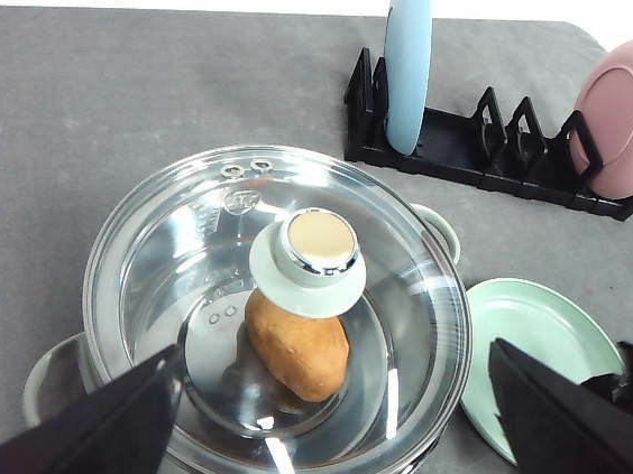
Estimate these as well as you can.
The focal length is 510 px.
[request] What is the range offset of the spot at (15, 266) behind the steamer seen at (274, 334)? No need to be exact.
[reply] Looks like 9 centimetres.
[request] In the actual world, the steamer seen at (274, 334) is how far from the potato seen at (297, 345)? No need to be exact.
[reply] About 2 centimetres, straight-line.
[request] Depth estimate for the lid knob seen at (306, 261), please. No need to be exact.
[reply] Depth: 28 centimetres.
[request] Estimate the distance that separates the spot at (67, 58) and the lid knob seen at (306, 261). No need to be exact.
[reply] Approximately 49 centimetres.
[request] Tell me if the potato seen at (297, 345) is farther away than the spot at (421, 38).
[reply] nope
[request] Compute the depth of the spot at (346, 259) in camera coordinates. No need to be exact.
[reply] Somewhere near 28 centimetres.
